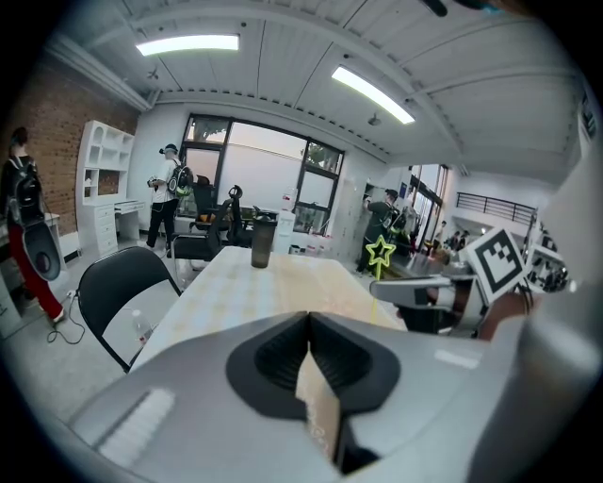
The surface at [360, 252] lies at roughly 3082 millimetres from the camera.
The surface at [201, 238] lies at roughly 1229 millimetres from the camera.
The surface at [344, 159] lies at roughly 2941 millimetres from the camera.
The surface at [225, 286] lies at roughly 376 millimetres from the camera.
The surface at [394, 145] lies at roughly 2488 millimetres from the camera.
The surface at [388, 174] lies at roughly 3171 millimetres from the camera.
